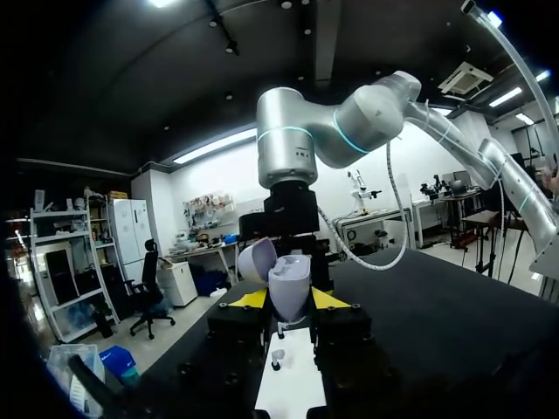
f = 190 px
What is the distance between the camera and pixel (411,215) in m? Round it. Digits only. 2.2
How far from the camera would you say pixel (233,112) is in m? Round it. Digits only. 2.8
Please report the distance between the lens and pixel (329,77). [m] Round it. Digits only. 2.2
